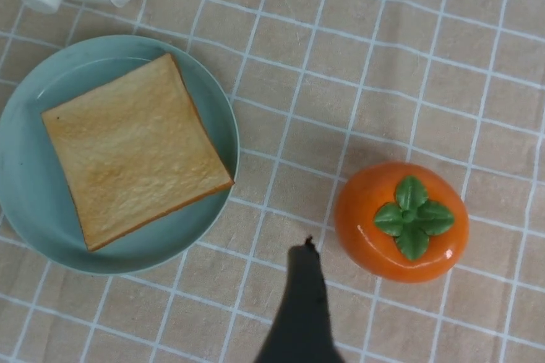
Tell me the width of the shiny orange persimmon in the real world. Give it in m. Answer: 0.086m
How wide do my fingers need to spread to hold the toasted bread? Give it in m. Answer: 0.104m
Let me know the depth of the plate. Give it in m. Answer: 0.447m
